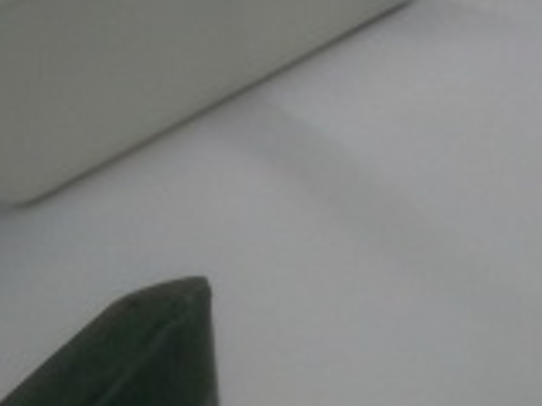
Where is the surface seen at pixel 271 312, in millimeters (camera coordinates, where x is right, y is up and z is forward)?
(1, -41, 282)

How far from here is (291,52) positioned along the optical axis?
0.419 meters

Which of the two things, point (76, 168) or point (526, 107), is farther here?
point (76, 168)

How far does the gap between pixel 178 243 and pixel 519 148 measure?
15.2cm

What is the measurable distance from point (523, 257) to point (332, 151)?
118 millimetres

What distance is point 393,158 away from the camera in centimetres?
33.0

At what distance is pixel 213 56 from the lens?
40.0 centimetres

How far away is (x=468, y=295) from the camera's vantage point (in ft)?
0.834

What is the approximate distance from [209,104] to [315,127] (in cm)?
6.8

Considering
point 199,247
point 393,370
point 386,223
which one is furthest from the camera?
point 199,247

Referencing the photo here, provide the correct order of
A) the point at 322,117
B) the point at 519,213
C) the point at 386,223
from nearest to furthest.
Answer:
the point at 519,213, the point at 386,223, the point at 322,117

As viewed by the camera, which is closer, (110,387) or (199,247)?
(110,387)

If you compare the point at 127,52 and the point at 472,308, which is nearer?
the point at 472,308

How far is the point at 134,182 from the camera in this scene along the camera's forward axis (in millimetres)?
382

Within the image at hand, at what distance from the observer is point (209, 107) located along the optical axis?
0.411m

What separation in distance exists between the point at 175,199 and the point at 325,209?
0.255 feet

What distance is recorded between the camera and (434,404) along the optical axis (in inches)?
8.85

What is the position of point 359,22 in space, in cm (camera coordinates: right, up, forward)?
(5.2, 10.2, 42.9)

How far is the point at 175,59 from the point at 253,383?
0.633 ft

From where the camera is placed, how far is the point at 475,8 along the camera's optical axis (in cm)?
41.2

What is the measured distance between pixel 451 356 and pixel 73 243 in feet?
0.632

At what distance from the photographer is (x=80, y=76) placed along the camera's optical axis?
37.7 cm

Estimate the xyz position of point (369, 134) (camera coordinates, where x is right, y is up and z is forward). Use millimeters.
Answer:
(47, 32, 350)
